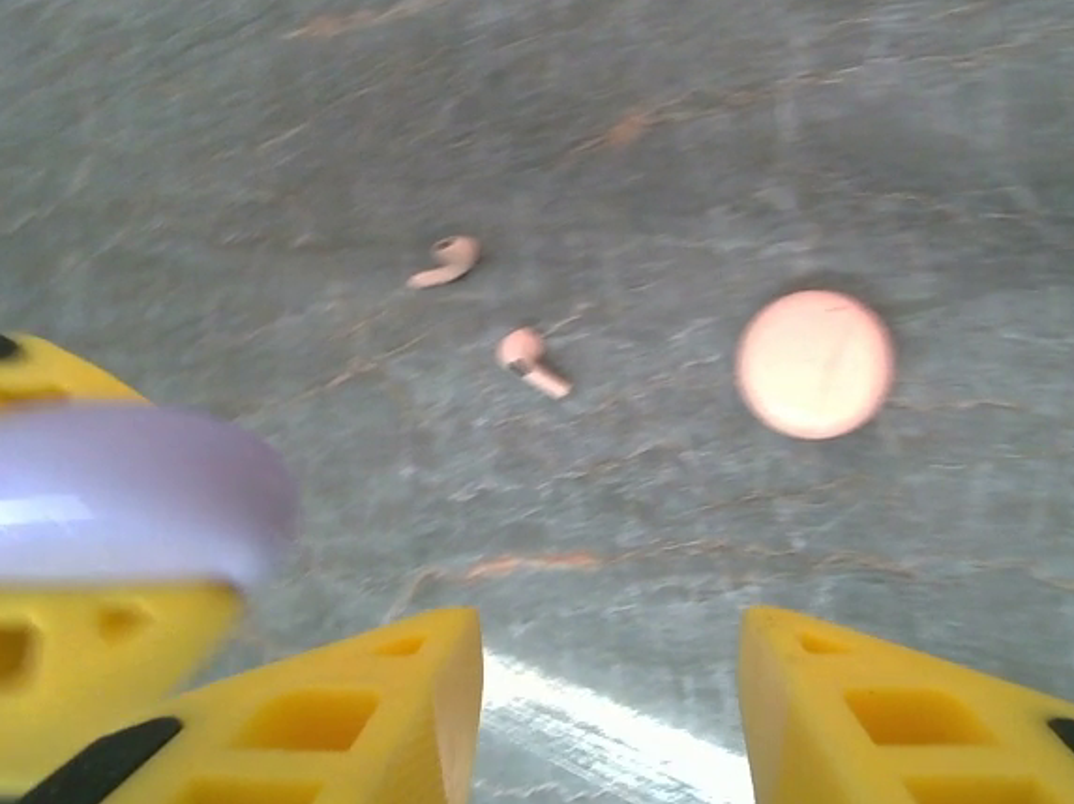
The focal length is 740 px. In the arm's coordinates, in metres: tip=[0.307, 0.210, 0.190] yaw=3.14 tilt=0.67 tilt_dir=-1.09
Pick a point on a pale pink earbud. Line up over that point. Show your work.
Pale pink earbud: pixel (522, 349)
Spot straight below the gripper: (779, 522)
Offset right in the image ≈ -0.093 m
Offset up in the image ≈ 0.064 m
Image right, in the arm's axes = (cos(yaw), sin(yaw)) = (cos(3.14), sin(3.14)) = (-1.000, 0.002)
Image up, in the arm's axes = (-sin(yaw), cos(yaw)) = (-0.002, -1.000)
Move = offset right × image right + offset up × image up = -0.093 × (-1.000, 0.002) + 0.064 × (-0.002, -1.000) = (0.093, -0.064) m
Target = tip + move = (0.307, 0.210) + (0.093, -0.064) = (0.400, 0.146) m
Distance to move = √(0.093² + (-0.064)²) = 0.113 m
Lined up already (within 0.02 m)? 0.113 ≥ 0.02, so no
